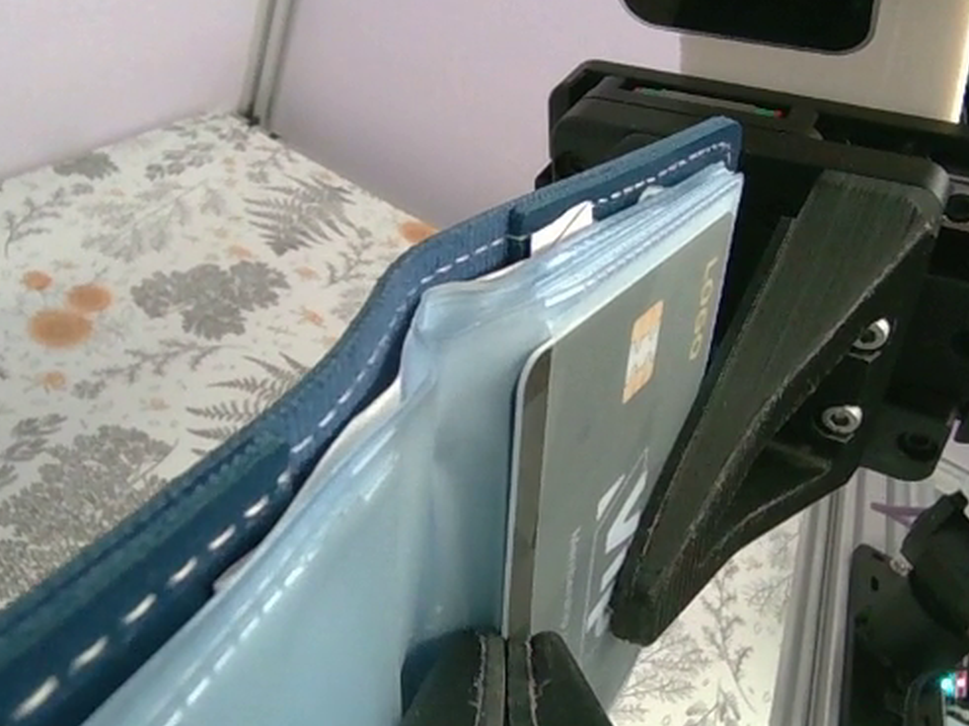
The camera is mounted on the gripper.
From the wrist camera's point of view, how high or low is the dark grey card relative to the gripper's aim? Answer in a sentence. Answer: According to the wrist camera, the dark grey card sits relative to the claw's center line at 29 millimeters up.
Tell me if the dark grey card is further right than the fingers. Answer: yes
how far till the fingertips are even with the dark grey card
Answer in a sentence. Answer: Measured along the approach axis, the fingertips are short of the dark grey card by 16 millimeters.
